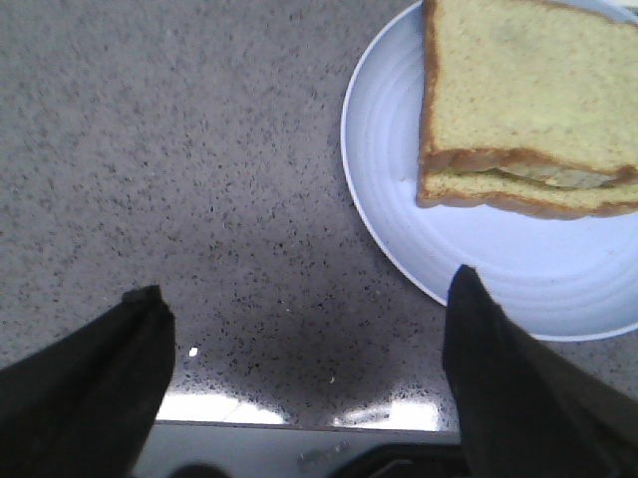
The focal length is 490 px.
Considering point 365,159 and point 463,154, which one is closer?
point 463,154

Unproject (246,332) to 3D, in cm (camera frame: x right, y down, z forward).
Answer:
(-4.2, 6.7, 28.2)

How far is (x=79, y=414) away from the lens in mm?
73

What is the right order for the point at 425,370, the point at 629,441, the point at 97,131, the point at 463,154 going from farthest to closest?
the point at 97,131 → the point at 425,370 → the point at 463,154 → the point at 629,441

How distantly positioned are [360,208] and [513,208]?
0.10m

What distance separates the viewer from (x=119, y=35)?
1.098ft

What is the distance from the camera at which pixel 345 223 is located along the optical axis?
29.9cm

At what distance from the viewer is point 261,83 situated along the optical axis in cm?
32.5

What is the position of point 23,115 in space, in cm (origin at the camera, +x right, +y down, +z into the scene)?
(-19.1, -6.6, 31.7)

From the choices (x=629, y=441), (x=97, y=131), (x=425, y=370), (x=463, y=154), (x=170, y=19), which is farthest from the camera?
(x=170, y=19)

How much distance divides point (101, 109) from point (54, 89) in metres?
0.04

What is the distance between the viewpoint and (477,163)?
0.25 m

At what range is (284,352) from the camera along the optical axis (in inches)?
11.02

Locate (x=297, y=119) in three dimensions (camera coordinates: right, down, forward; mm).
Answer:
(-14, -64, 318)

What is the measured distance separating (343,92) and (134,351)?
0.865 ft

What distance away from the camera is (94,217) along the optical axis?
30.0 centimetres

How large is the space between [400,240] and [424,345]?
61mm

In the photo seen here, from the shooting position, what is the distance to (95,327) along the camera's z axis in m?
0.09

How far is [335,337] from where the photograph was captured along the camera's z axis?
0.28m

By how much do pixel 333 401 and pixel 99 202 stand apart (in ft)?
0.60

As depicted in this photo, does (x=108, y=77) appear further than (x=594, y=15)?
Yes

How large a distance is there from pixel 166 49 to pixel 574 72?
0.825ft

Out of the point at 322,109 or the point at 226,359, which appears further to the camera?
the point at 322,109
